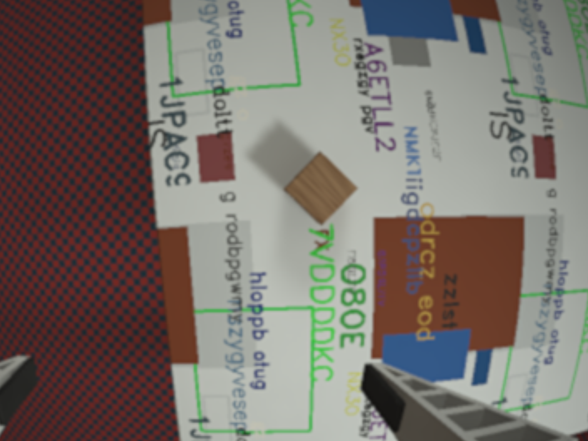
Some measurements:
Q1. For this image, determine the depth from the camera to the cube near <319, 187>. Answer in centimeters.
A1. 28.0 cm

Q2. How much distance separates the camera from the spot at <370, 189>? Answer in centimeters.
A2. 32.0 cm

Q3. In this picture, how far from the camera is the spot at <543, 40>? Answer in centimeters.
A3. 32.1 cm

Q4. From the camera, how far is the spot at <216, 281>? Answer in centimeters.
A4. 31.8 cm

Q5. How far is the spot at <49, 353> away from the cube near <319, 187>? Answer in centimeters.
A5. 146.0 cm

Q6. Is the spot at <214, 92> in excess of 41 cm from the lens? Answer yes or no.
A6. no

